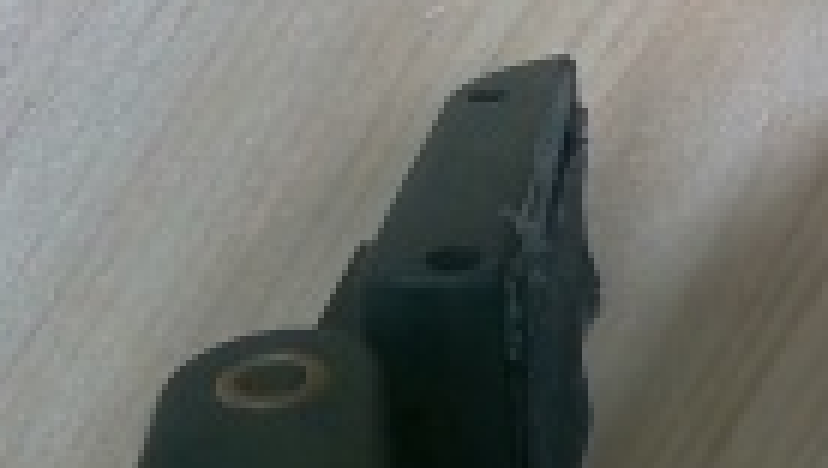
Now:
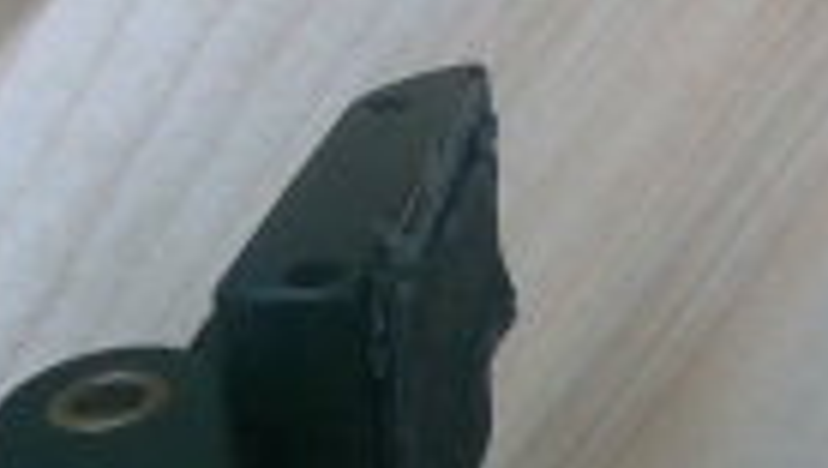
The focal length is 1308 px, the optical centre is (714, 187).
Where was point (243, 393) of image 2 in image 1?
on the gripper
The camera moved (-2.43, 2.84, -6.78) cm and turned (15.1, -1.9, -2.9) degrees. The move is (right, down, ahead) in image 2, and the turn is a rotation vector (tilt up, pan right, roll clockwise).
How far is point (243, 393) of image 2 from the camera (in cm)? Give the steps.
In image 1: it moves with the camera, so can't triangulate
Depth ≈ 7.8 cm
